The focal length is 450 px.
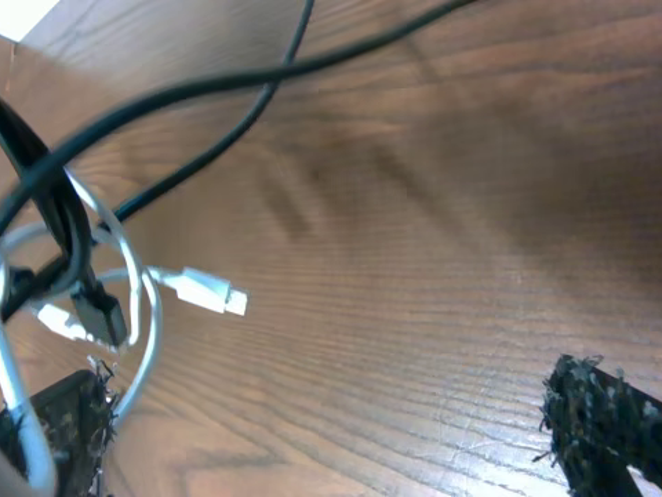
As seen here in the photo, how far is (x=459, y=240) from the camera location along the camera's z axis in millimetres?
202

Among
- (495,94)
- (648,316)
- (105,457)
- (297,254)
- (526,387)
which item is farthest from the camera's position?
(105,457)

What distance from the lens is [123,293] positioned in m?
0.385

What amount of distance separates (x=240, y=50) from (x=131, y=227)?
0.184 metres

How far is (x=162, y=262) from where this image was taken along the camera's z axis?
357 mm

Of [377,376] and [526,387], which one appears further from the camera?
[377,376]

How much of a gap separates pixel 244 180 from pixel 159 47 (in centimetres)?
21.9

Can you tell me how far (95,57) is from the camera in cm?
53.3

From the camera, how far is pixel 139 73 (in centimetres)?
44.4

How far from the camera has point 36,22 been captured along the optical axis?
0.754 metres

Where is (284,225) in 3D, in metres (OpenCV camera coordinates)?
(-0.029, -0.014, 0.274)

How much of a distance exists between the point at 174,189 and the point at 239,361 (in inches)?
6.30

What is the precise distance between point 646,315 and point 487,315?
54 mm

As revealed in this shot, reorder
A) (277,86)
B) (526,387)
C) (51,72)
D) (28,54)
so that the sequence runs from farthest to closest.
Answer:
(28,54)
(51,72)
(277,86)
(526,387)

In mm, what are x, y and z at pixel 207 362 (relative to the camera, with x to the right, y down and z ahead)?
(-83, 77, 299)

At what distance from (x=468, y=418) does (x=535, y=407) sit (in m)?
0.028

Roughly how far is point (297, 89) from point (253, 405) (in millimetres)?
199

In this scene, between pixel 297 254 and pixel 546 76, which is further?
pixel 297 254

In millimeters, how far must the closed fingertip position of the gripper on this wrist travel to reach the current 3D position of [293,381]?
161

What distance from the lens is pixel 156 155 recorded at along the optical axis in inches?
15.41

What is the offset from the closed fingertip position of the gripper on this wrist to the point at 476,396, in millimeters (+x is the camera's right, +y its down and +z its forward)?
(64, 27, 92)

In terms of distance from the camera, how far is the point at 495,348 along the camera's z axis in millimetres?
185

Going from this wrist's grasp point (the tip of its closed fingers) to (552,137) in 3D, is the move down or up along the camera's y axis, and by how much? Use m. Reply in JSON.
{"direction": "up", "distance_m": 0.080}

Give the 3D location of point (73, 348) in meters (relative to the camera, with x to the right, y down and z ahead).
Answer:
(-0.257, 0.100, 0.436)

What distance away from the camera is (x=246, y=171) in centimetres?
30.7

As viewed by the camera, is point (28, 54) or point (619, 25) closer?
point (619, 25)

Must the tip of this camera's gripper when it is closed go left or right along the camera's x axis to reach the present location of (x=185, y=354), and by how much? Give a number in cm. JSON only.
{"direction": "left", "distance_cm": 10.0}
